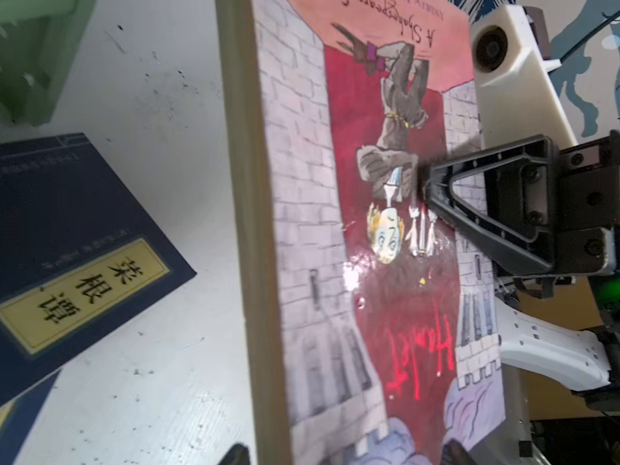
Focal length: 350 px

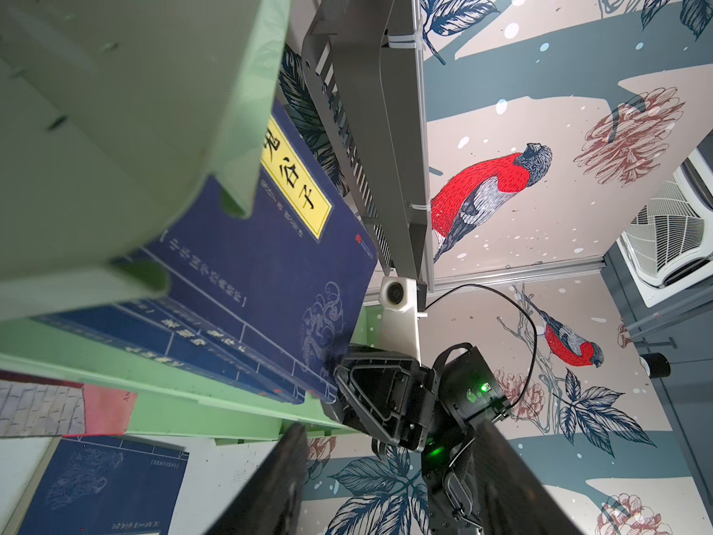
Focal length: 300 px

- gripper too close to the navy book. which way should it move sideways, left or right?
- Right.
